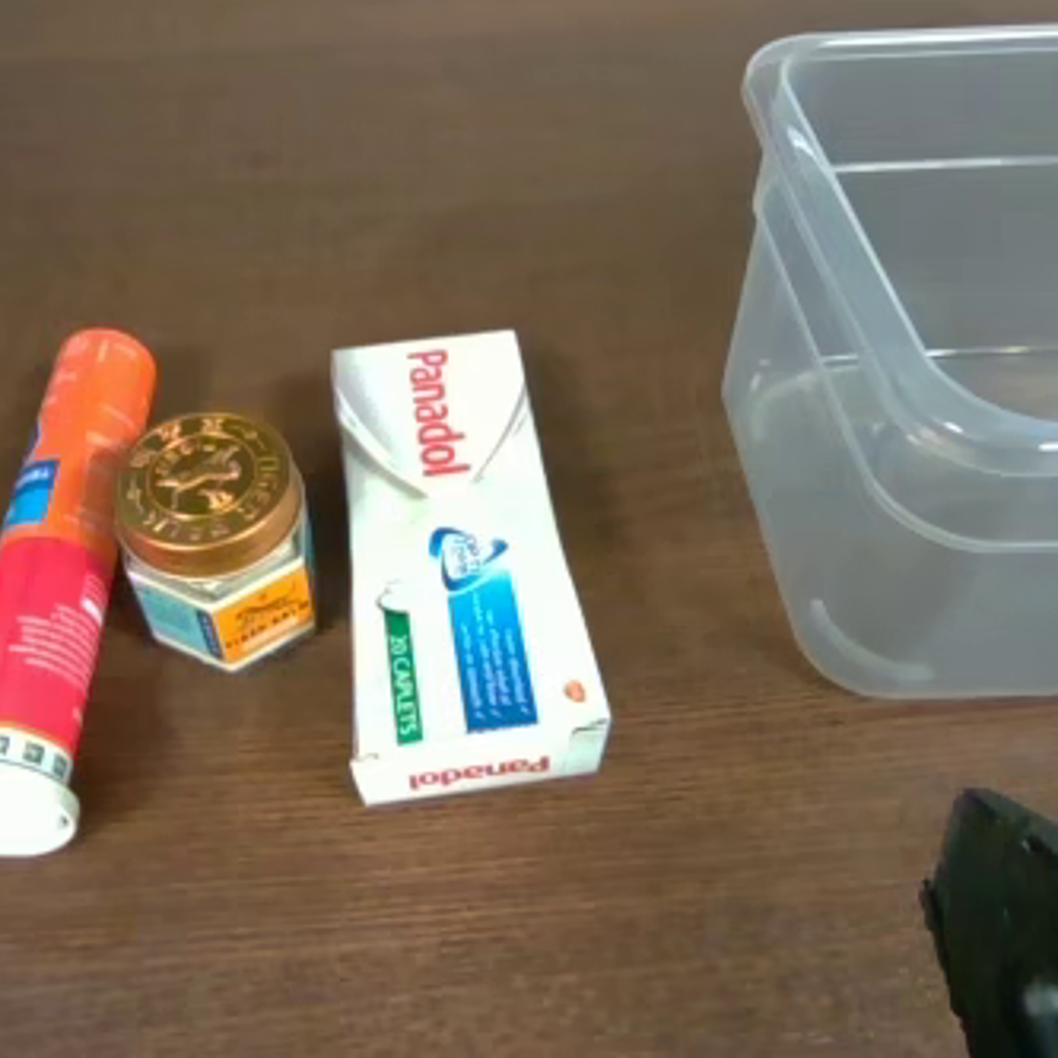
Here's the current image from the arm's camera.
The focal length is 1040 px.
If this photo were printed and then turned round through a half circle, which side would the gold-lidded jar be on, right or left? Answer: right
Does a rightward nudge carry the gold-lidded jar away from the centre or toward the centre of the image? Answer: toward the centre
